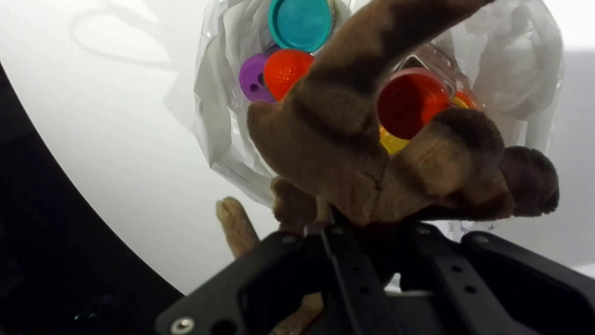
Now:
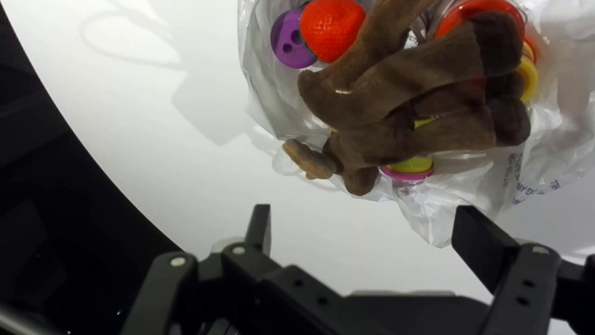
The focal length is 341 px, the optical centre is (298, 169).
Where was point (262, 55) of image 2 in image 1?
[229, 86]
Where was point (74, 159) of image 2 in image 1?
[43, 149]
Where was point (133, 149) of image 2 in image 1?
[102, 154]
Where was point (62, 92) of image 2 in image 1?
[36, 92]
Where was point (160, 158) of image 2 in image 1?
[128, 166]
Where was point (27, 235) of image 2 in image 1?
out of view
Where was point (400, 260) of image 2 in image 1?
hidden
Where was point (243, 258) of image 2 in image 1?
on the gripper
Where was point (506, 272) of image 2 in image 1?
on the gripper
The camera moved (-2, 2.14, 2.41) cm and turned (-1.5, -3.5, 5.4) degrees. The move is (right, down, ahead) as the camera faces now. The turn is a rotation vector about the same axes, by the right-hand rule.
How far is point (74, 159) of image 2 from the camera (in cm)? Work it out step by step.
In image 1: (43, 149)
Lens distortion: small
Corrected for the turn = (43, 149) rotated by (1.5, 3.5, -5.4) degrees = (73, 163)
Disparity in y = 163 - 159 = 4 px, too small to triangulate
Estimated depth ≈ 189.7 cm
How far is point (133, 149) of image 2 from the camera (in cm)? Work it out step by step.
In image 1: (102, 154)
Lens distortion: small
Corrected for the turn = (102, 154) rotated by (1.5, 3.5, -5.4) degrees = (128, 163)
Disparity in y = 163 - 149 = 14 px
Pixels from centre = 163 - 169 = -6 px
Depth = (focal length × move down - pixels from centre × move ahead) / disparity = (341 × 2.14 - (-6) × 2.41) / 14 = (729.74 - (-14.46)) / 14 = 744.2 / 14 = 53.2 cm
